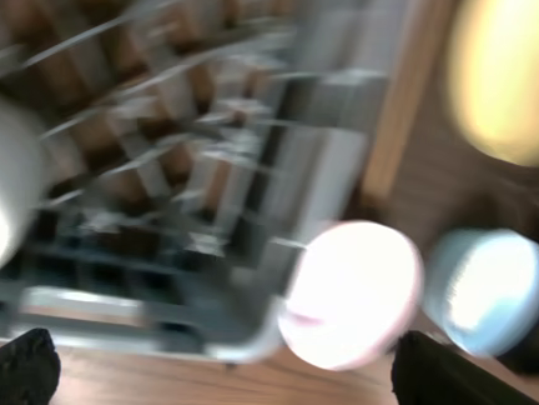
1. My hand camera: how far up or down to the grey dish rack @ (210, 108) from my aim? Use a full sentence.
For the arm to point straight at the grey dish rack, its up/down shift in the gripper's own frame is 0.014 m up.
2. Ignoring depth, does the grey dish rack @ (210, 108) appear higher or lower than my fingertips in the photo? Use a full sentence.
In the photo, the grey dish rack @ (210, 108) appears higher than the fingertips.
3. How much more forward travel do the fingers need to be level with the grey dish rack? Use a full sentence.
For the fingertips to be even with the grey dish rack, the arm must advance 0.204 m.
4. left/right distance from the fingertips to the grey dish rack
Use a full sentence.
The left-right offset of the grey dish rack with respect to the end effector is 0.006 m left.
